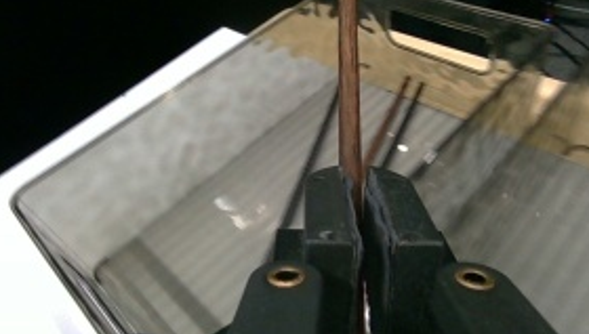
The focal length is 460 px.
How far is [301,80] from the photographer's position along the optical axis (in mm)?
346

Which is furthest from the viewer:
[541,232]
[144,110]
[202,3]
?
[202,3]

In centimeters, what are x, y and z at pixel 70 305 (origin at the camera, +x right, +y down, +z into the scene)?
(-13.3, 8.3, 27.4)

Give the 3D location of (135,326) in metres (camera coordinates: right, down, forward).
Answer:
(-0.088, 0.088, 0.253)

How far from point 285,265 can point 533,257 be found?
0.208m

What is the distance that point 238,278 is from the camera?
26.3 centimetres

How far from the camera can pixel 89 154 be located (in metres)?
0.253

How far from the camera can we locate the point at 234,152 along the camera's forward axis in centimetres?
32.7

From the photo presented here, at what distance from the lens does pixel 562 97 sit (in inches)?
8.45

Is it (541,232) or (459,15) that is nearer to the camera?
(541,232)

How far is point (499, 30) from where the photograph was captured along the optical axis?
265mm

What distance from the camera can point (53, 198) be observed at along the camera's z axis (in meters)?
0.249

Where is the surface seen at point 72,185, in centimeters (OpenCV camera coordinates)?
(-12.2, 1.0, 25.4)

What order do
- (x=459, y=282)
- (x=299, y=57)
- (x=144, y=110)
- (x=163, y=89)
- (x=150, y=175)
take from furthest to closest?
(x=163, y=89) → (x=299, y=57) → (x=150, y=175) → (x=144, y=110) → (x=459, y=282)

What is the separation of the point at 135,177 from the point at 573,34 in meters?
1.523

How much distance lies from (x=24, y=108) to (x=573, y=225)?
86.9 centimetres

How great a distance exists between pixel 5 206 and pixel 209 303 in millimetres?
196

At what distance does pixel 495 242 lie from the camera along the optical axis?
24.2cm

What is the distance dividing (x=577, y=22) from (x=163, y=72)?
4.797ft

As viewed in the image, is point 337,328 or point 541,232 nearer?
point 337,328

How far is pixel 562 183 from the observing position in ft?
0.853

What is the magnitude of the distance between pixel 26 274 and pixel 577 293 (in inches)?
12.64

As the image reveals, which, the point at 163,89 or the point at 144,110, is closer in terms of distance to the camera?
the point at 144,110
